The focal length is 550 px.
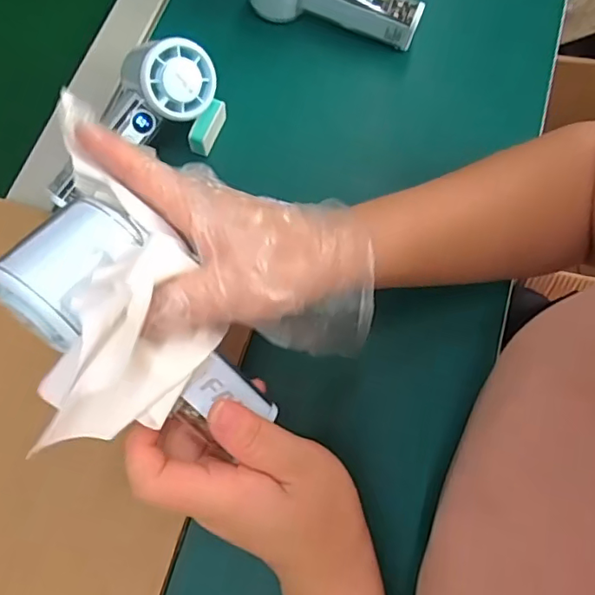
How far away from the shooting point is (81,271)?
245 mm

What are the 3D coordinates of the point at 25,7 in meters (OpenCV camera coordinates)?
(-0.577, -0.620, 1.119)

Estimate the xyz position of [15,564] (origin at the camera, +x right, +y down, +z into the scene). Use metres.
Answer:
(-0.167, 0.156, 0.344)

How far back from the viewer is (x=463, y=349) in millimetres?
408

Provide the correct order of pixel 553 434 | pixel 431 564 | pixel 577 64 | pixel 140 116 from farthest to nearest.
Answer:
pixel 577 64 → pixel 140 116 → pixel 431 564 → pixel 553 434

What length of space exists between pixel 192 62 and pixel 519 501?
13.47 inches

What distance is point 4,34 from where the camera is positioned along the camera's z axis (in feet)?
3.806

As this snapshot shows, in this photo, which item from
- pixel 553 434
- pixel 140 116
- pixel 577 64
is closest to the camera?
pixel 553 434

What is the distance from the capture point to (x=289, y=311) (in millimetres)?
270

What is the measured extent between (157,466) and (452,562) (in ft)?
0.465

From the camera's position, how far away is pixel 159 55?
1.230ft

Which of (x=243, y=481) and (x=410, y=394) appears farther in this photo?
(x=410, y=394)

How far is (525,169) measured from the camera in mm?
342

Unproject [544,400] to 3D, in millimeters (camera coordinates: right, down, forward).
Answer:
(114, 46, 257)

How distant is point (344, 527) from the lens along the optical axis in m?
0.287

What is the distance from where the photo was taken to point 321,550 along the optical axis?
280 millimetres

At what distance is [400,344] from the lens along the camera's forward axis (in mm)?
412

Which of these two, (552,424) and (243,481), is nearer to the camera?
(552,424)

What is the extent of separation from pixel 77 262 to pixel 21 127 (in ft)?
4.334

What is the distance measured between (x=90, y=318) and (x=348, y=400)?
0.760 ft

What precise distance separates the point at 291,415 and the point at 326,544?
0.136 metres

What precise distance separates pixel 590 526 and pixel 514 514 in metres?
0.031

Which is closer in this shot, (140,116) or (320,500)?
(320,500)
